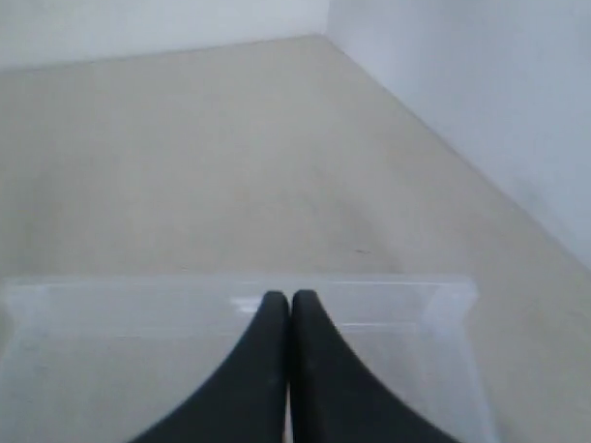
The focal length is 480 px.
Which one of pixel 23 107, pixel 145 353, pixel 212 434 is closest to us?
pixel 212 434

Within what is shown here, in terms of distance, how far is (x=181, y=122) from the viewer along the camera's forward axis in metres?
0.645

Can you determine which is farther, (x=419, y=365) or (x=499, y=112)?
(x=499, y=112)

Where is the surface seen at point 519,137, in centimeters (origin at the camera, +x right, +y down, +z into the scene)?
(25.2, -9.4, 53.5)

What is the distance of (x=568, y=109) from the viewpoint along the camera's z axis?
1.556 feet

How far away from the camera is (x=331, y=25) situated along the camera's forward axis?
0.837 metres

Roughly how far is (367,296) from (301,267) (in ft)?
0.299

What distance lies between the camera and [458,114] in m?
0.612

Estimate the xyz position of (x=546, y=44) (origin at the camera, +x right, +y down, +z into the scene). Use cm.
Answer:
(25.2, -17.8, 47.5)

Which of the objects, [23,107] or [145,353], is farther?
[23,107]

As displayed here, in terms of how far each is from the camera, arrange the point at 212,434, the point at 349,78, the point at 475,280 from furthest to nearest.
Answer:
1. the point at 349,78
2. the point at 475,280
3. the point at 212,434

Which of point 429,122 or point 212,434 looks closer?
point 212,434

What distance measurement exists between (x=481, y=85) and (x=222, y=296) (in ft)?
1.309

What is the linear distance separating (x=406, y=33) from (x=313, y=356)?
2.166 ft

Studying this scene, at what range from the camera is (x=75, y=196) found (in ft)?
1.715

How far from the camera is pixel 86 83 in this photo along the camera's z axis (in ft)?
2.314

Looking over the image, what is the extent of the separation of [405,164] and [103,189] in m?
0.362

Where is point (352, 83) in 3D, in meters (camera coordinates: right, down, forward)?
(0.091, -0.221, 0.755)

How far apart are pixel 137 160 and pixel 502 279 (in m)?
0.427

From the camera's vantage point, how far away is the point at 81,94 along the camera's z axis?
0.684 metres

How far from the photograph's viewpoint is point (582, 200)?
1.596 ft

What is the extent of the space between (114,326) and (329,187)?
0.911 feet

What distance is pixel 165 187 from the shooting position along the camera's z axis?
54.3cm
